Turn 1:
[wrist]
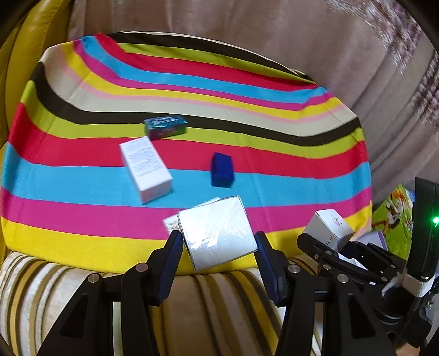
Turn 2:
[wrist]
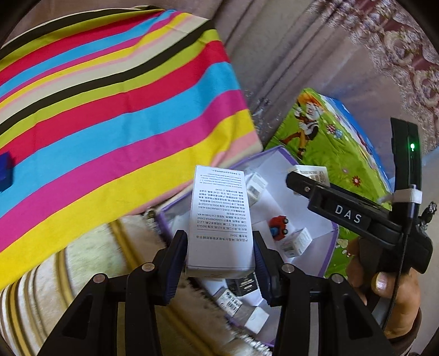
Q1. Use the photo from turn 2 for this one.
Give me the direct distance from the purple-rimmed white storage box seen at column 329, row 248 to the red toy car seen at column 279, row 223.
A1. approx 5.1 inches

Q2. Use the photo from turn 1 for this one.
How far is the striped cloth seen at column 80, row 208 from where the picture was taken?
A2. Around 6.6 inches.

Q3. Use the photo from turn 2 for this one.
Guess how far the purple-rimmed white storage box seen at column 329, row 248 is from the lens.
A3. 11.3 inches.

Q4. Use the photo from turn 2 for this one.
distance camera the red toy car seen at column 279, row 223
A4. About 14.0 inches.

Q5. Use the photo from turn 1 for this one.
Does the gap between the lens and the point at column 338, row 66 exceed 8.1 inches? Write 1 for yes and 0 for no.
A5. 1

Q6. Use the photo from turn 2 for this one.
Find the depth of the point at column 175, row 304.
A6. Somewhere near 3.9 inches.

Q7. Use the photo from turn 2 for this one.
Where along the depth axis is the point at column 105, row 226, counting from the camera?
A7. I'd estimate 5.4 inches.

